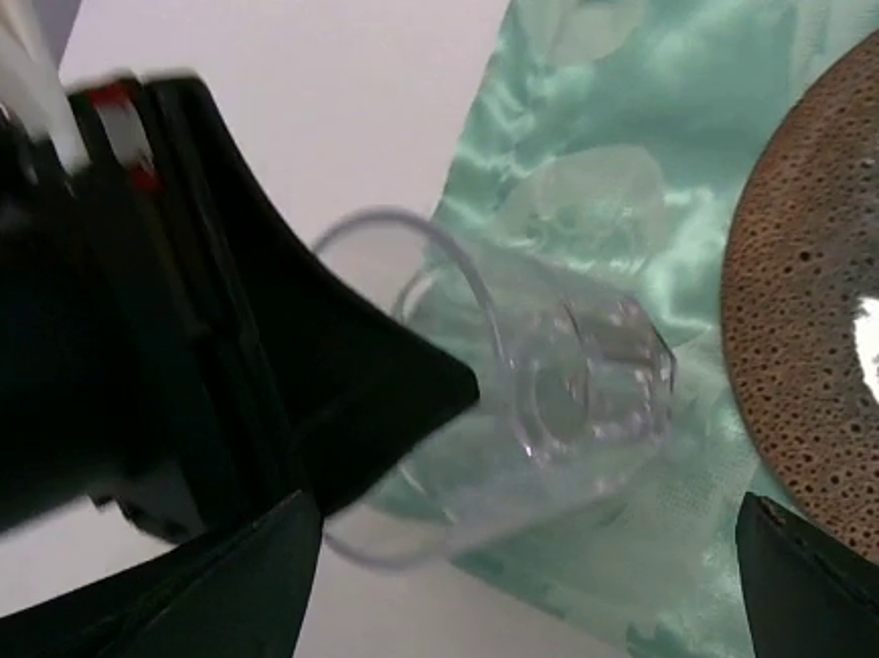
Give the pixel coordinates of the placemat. (600, 152)
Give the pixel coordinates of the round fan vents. I don't see the round fan vents anywhere in the frame.
